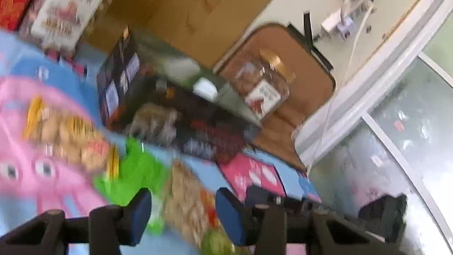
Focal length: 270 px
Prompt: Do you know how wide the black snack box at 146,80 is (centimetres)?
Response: approximately 21.8 centimetres

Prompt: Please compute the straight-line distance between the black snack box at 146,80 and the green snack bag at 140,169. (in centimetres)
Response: approximately 8.2 centimetres

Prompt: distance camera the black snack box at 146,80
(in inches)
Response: approximately 9.6 inches

